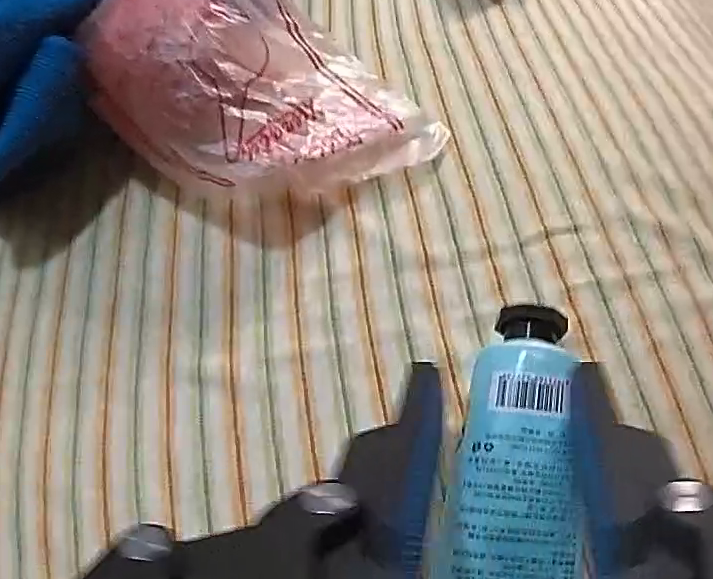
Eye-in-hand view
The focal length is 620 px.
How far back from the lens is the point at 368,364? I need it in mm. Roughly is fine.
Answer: About 153 mm.
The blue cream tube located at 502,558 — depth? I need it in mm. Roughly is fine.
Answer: About 98 mm.
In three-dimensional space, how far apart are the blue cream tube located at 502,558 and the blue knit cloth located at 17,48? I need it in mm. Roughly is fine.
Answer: About 173 mm.
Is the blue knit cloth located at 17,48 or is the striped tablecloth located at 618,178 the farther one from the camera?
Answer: The striped tablecloth.
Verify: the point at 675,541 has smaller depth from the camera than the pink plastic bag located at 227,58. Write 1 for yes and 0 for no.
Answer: 1
